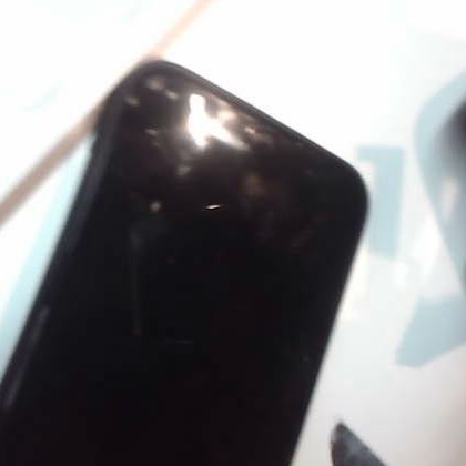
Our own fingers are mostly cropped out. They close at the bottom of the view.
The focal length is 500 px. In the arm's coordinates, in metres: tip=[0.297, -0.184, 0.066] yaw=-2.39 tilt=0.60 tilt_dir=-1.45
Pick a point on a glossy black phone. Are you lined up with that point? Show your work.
Glossy black phone: at (154, 392)
Where the gripper would land if lowered vertically: (116, 397)
Offset right in the picture ≈ 0.010 m
Offset up in the picture ≈ 0.000 m
Picture right, in the arm's axes = (cos(yaw), sin(yaw)) = (cos(-2.39), sin(-2.39)) = (-0.731, -0.683)
Picture up, in the arm's axes = (-sin(yaw), cos(yaw)) = (0.683, -0.731)
Move = offset right × picture right + offset up × picture up = 0.010 × (-0.731, -0.683) + 0.000 × (0.683, -0.731) = (-0.007, -0.007) m
Target = tip + move = (0.297, -0.184) + (-0.007, -0.007) = (0.290, -0.191) m
Length of the move = √((-0.007)² + (-0.007)²) = 0.010 m
Lined up (within 0.02 m)? 0.010 < 0.02, so yes
